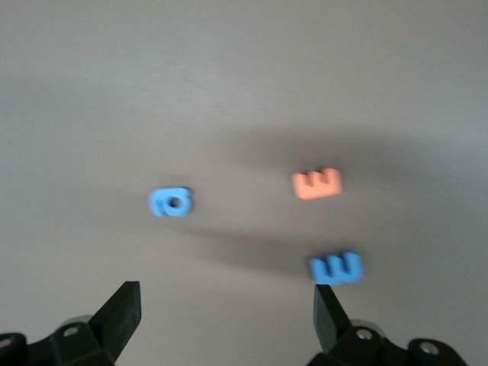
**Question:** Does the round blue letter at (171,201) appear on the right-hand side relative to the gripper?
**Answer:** no

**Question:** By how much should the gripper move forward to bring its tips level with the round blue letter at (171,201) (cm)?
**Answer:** The gripper's remaining advance to be level with the round blue letter at (171,201) is 9.3 cm.

